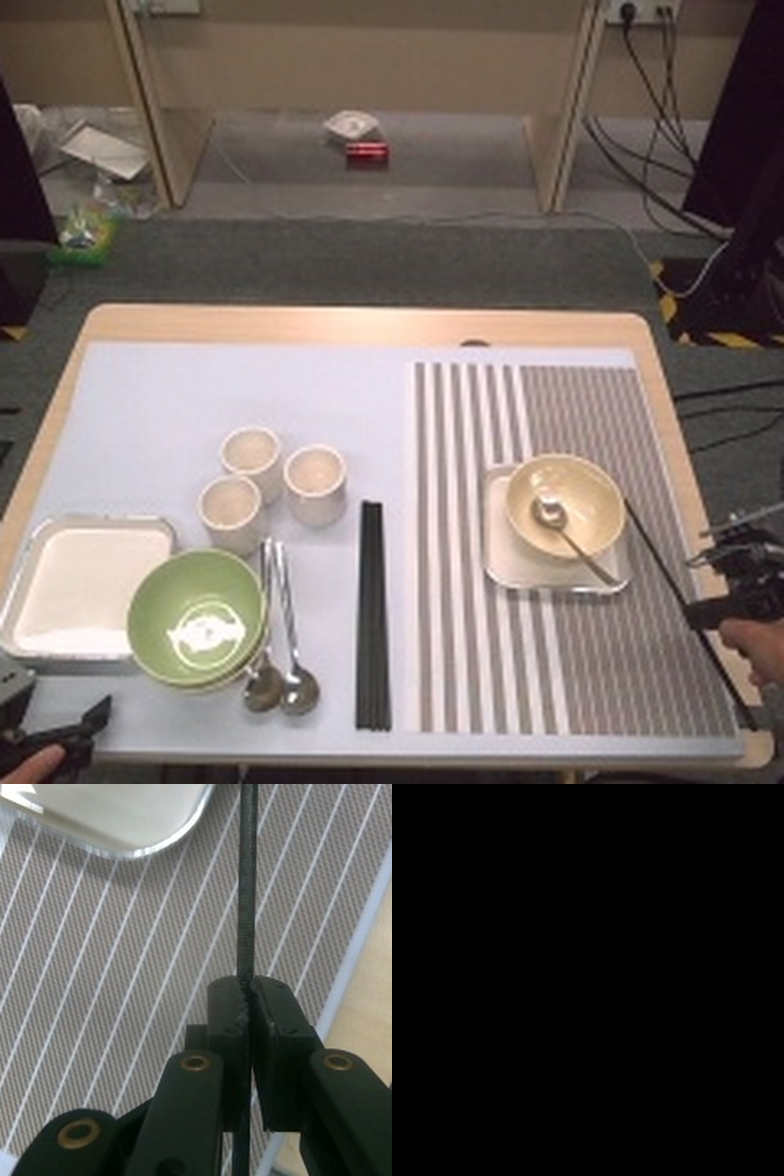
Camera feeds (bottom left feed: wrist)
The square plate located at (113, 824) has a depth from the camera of fifteen centimetres.
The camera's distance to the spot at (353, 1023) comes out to sixteen centimetres.
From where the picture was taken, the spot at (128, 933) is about fifteen centimetres away.
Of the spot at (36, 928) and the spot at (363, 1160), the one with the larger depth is the spot at (36, 928).
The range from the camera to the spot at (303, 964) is fourteen centimetres.
